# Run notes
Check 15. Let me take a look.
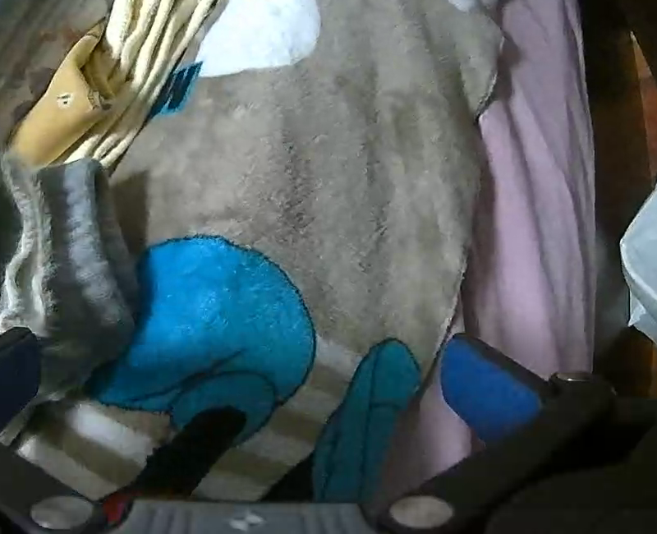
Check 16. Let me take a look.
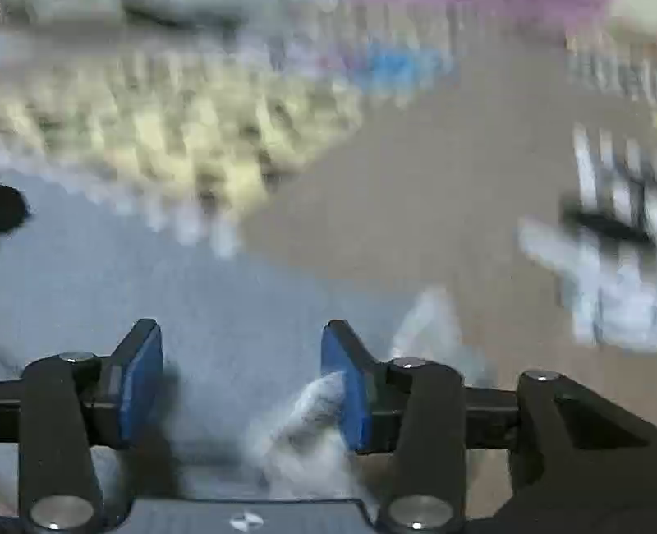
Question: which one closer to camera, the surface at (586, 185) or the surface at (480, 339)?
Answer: the surface at (480, 339)

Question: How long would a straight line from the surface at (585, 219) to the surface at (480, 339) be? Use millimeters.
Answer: ~147 millimetres

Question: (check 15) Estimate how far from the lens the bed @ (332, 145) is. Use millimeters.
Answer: ~272 millimetres

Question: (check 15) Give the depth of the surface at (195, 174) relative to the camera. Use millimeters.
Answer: ~258 millimetres

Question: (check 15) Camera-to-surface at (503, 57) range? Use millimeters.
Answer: ~349 millimetres

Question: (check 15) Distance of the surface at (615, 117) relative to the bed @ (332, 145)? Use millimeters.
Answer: ~443 millimetres

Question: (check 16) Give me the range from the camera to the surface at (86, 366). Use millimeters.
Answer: ~96 millimetres

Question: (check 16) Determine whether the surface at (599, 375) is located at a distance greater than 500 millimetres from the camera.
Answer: no

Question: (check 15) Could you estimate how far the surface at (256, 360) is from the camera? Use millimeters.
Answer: ~238 millimetres

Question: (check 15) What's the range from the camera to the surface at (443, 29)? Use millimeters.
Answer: ~320 millimetres

